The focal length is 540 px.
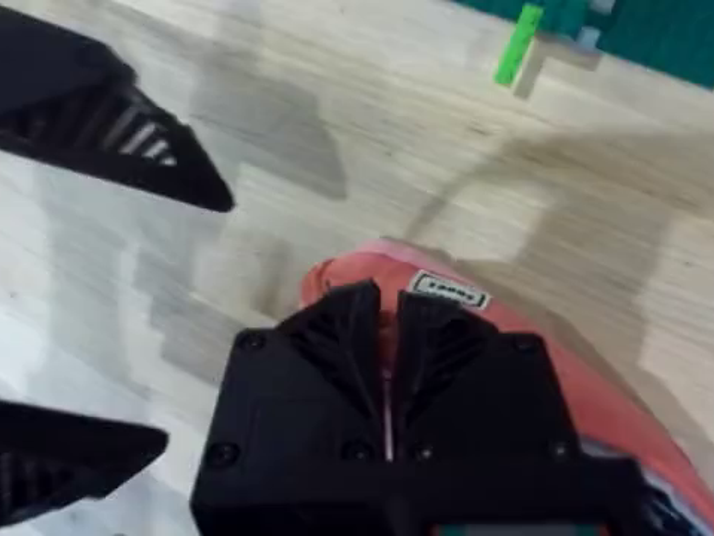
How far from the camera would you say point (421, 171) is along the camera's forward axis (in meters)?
0.29

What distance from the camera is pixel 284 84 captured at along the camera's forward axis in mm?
312

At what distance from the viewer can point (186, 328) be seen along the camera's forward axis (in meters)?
0.35

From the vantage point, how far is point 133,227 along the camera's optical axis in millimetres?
356

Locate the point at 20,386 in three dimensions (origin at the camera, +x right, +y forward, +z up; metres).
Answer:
(-0.239, 0.401, -0.084)

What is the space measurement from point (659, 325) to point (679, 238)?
0.142 feet

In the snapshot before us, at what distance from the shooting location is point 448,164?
286 millimetres

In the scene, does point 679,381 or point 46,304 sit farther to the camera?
point 46,304

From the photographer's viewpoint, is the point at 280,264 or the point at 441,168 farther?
the point at 280,264

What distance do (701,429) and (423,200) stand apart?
7.07 inches

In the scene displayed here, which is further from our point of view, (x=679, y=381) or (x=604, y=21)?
(x=679, y=381)

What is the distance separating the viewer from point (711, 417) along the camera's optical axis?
0.842 ft

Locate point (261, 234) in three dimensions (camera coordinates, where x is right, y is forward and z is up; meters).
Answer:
(-0.057, 0.327, 0.020)

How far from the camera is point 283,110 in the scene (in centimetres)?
31.4

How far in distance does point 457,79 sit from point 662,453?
0.20 m

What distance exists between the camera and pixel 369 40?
293 mm

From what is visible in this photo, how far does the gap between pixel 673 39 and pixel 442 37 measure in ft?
0.36

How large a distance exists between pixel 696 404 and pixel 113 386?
34.8cm

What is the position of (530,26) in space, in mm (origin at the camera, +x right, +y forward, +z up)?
(70, 215, 98)

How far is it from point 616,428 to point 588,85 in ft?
0.53

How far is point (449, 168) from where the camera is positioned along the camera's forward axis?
0.940 ft

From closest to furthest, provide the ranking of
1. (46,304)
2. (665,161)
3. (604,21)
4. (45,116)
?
(45,116)
(604,21)
(665,161)
(46,304)

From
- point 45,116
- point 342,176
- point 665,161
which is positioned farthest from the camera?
point 342,176
